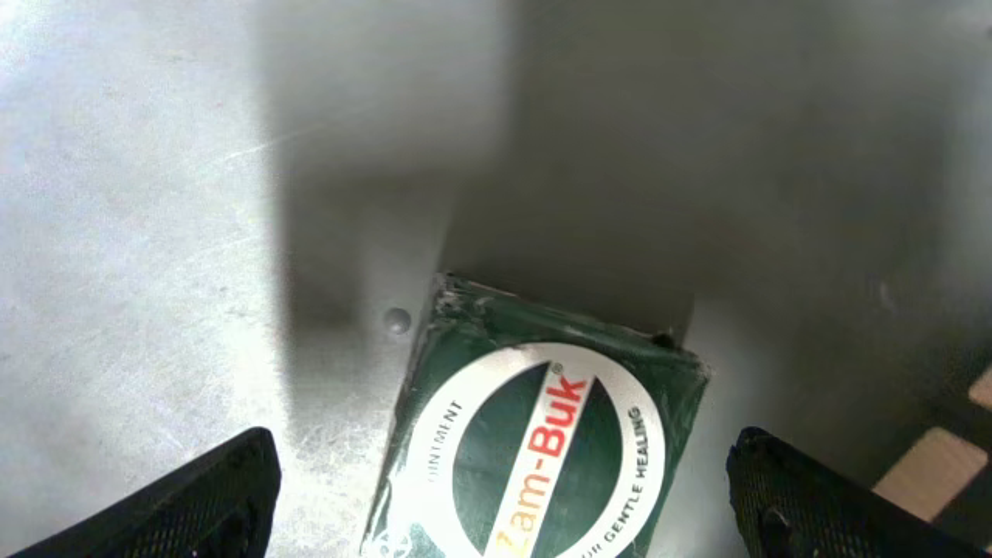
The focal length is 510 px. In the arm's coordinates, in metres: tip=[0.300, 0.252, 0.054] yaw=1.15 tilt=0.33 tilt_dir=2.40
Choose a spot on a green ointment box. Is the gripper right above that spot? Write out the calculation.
Green ointment box: at (549, 402)
Where the gripper would land: (488, 427)
Error right in the picture ~ 0.013 m
Error up in the picture ~ 0.005 m
Picture right, in the arm's axes = (cos(yaw), sin(yaw)) = (cos(1.15), sin(1.15)) = (0.408, 0.913)
Picture up, in the arm's axes = (-sin(yaw), cos(yaw)) = (-0.913, 0.408)
Move = error right * picture right + error up * picture up = 0.013 * (0.408, 0.913) + 0.005 * (-0.913, 0.408) = (0.001, 0.014) m
New position = tip + move = (0.300, 0.252) + (0.001, 0.014) = (0.301, 0.266) m
Distance to move = sqrt(0.001**2 + 0.014**2) = 0.014 m
Lined up (within 0.02 m)? 0.014 < 0.02, so yes
